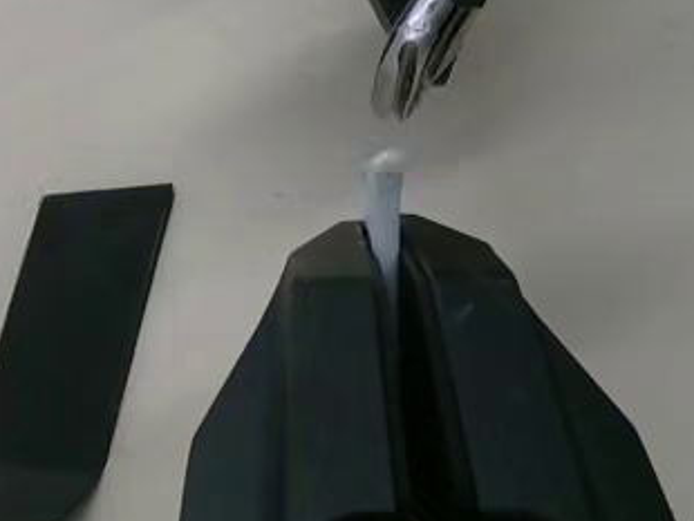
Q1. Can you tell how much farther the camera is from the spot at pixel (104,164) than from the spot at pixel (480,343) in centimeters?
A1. From the camera, the spot at pixel (104,164) is more distant than the spot at pixel (480,343) by 24.0 cm.

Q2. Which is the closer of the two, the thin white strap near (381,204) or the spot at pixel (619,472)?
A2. Of the thin white strap near (381,204) and the spot at pixel (619,472), the one in front from the camera's view is the spot at pixel (619,472).

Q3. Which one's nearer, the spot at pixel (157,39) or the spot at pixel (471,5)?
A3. Checking the spot at pixel (157,39) against the spot at pixel (471,5), the one with less depth is the spot at pixel (471,5).

